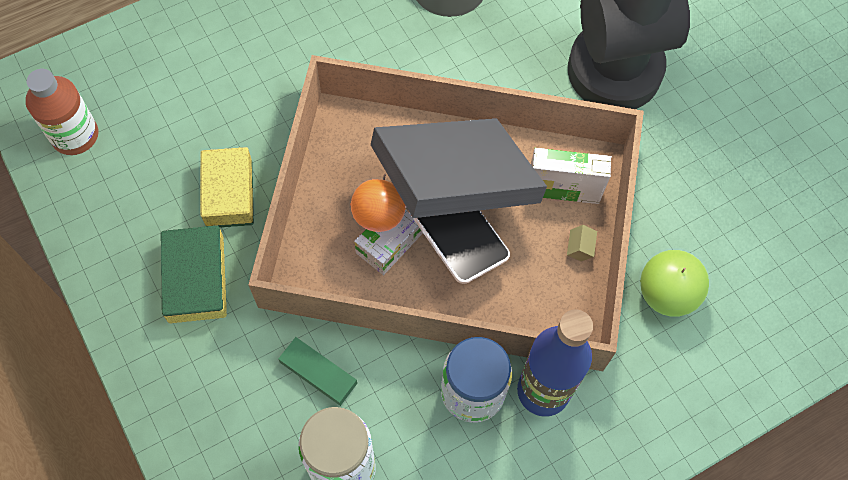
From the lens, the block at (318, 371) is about 42.9 inches away.
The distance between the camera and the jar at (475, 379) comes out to 39.5 inches.
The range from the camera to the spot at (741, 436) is 42.7 inches.
